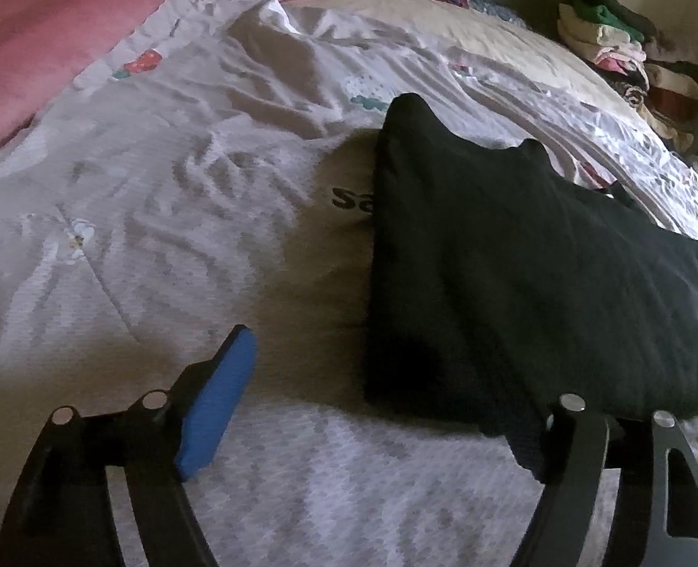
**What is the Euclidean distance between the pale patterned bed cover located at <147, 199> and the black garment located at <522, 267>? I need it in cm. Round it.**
23 centimetres.

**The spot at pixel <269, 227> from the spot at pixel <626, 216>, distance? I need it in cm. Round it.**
33 centimetres.

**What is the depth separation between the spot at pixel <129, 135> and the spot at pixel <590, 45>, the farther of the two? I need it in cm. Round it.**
85 centimetres.

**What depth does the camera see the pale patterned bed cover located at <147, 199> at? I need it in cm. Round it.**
19 centimetres.

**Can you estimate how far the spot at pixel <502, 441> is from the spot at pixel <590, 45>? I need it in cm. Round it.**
184 centimetres.

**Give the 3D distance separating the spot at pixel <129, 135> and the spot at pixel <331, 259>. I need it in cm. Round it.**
20 centimetres.

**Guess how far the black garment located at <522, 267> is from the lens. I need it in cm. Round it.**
19 centimetres.

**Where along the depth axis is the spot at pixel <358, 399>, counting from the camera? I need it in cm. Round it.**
15 centimetres.

